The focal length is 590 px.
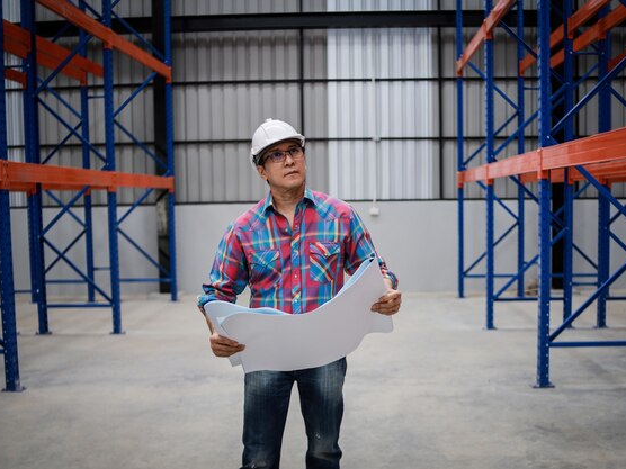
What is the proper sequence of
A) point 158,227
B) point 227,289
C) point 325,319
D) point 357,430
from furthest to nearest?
1. point 158,227
2. point 357,430
3. point 227,289
4. point 325,319

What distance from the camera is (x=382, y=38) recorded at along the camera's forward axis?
46.3ft

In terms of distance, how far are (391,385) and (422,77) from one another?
944cm

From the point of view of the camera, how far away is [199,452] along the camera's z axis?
484 centimetres

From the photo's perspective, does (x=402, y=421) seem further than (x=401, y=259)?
No

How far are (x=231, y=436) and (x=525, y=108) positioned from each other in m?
12.0

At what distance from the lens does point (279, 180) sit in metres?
2.75

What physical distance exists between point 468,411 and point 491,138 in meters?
4.92

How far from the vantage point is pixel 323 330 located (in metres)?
2.44

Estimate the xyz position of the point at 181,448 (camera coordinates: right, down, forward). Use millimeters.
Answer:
(-1098, 1790, 4945)

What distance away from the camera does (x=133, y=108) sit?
46.7 feet

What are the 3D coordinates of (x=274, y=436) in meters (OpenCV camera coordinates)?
(-0.18, 0.95, 2.78)

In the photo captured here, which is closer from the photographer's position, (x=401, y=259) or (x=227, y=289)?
(x=227, y=289)

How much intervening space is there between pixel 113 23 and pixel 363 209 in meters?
7.22

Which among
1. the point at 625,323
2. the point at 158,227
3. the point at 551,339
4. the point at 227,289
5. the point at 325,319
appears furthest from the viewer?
the point at 158,227

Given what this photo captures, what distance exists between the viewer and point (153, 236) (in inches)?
557

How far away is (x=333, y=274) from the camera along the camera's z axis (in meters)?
2.82

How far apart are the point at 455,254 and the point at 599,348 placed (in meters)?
6.11

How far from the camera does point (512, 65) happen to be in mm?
14171

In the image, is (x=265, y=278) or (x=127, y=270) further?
(x=127, y=270)

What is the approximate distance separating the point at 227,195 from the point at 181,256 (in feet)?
6.09

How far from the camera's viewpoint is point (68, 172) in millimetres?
7938

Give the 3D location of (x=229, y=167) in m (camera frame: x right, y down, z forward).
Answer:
(-2.01, -1.62, 14.19)
